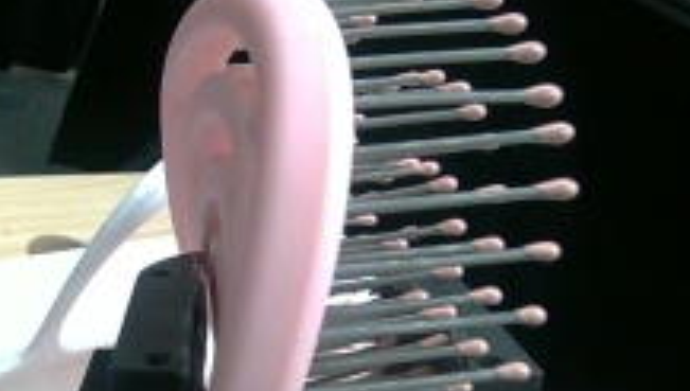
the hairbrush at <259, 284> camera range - 0.2 ft
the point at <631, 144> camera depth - 4.1 ft
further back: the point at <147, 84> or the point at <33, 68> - the point at <33, 68>
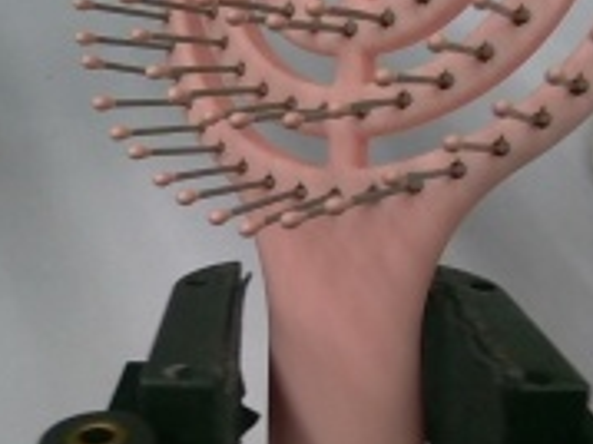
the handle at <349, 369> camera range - 0.3 ft
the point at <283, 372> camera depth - 0.3 ft
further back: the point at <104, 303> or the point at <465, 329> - the point at <104, 303>
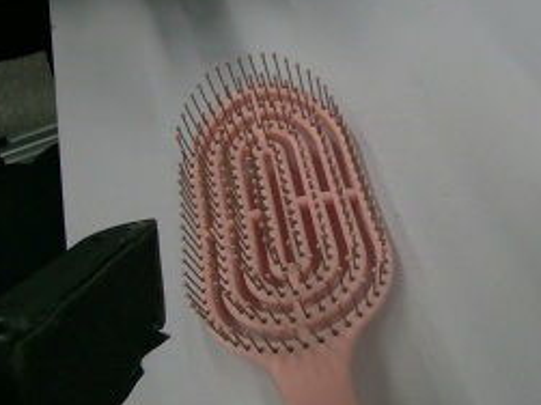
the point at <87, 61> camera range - 0.9 ft
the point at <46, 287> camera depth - 0.2 ft
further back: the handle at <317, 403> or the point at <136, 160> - the point at <136, 160>
